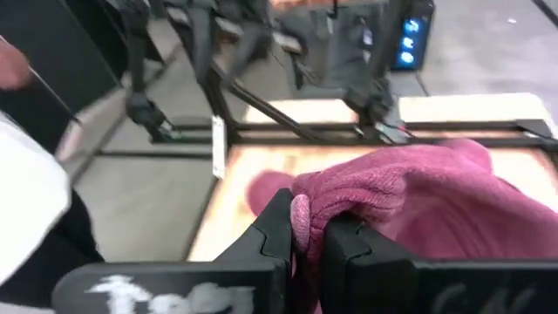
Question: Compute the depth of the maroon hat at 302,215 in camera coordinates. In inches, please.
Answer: ~3.4 in.

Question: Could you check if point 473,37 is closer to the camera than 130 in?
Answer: Yes.

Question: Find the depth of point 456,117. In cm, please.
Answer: ~70.0 cm.

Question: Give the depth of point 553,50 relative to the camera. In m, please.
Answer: ~2.011 m.

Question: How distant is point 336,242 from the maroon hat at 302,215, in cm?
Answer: ~1.8 cm.

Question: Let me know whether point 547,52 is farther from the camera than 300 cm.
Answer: No.

